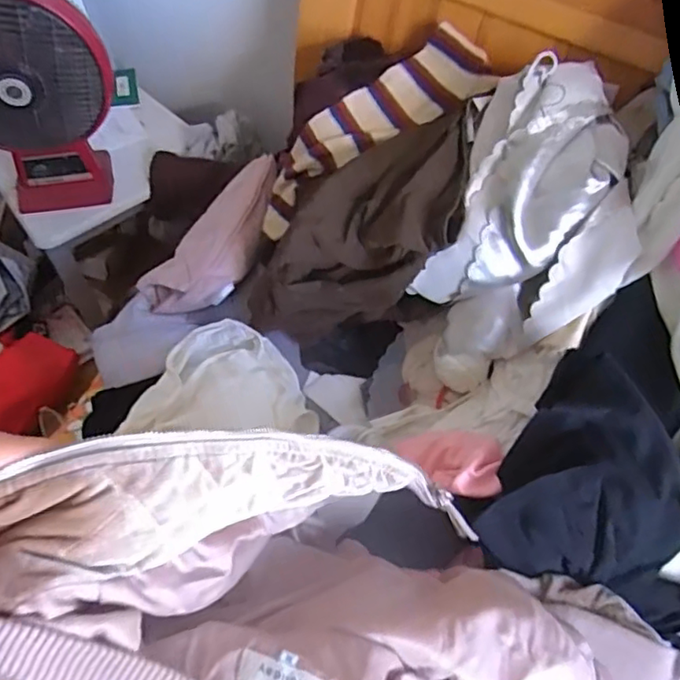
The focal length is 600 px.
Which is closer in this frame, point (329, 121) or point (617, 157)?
point (617, 157)

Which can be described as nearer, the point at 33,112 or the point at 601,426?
the point at 601,426

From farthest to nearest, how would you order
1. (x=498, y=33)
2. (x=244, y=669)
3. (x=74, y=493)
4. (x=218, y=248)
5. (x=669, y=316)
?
(x=218, y=248), (x=498, y=33), (x=669, y=316), (x=244, y=669), (x=74, y=493)

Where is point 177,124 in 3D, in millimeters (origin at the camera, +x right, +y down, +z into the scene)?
(-355, -470, 1305)

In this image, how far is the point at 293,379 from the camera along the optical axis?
0.888m

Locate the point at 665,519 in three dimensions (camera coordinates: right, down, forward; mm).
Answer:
(336, 186, 617)

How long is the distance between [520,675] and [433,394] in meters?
0.420

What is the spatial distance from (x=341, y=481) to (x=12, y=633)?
9.39 inches

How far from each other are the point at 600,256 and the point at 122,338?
69.6 cm

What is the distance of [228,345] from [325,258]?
8.14 inches

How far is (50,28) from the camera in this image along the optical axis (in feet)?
3.033

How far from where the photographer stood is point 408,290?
0.824 meters

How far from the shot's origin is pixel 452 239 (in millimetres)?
759

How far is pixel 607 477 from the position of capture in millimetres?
607

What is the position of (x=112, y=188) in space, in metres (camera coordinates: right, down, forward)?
(-0.463, -0.308, 1.215)

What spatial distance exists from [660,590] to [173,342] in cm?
72.7

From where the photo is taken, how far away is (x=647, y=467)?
1.994 feet

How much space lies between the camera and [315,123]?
0.931m

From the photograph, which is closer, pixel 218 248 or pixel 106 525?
pixel 106 525

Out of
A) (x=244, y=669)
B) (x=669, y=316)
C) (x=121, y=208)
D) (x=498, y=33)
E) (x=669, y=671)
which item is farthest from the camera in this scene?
(x=121, y=208)

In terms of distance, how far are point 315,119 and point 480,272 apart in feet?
1.240

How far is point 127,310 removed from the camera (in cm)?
96.2

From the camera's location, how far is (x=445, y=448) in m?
0.730
